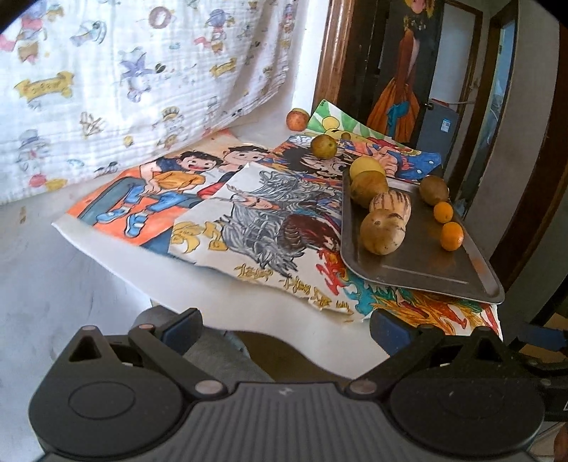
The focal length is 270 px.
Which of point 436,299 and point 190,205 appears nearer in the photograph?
point 436,299

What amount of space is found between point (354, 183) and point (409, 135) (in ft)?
4.43

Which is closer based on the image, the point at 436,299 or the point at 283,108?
the point at 436,299

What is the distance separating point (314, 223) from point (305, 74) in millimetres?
660

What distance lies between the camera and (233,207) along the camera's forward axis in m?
0.30

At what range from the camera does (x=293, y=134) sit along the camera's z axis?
2.168ft

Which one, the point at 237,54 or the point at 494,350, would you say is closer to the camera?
the point at 494,350

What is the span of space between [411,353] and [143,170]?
404 mm

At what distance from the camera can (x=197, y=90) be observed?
1.141 ft

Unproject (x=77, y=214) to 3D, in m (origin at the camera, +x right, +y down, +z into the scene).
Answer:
(-0.250, -0.038, 0.240)

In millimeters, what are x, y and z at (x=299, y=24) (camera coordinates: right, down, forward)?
(38, -658, 576)

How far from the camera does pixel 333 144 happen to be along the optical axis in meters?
0.48

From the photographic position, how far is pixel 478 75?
1.54 meters

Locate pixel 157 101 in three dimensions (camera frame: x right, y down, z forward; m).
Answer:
(-0.177, -0.198, 0.288)

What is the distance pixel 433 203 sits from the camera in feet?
1.29

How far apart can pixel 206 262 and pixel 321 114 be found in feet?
2.27

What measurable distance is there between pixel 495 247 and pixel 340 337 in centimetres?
140.2

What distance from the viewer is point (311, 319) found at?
0.619ft

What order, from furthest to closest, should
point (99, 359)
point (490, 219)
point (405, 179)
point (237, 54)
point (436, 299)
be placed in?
1. point (490, 219)
2. point (405, 179)
3. point (237, 54)
4. point (436, 299)
5. point (99, 359)

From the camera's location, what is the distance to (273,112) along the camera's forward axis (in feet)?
2.22

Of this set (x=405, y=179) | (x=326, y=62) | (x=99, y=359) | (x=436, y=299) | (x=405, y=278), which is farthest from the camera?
(x=326, y=62)

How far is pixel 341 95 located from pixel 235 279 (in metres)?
0.77

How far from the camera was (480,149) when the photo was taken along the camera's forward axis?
1834 mm
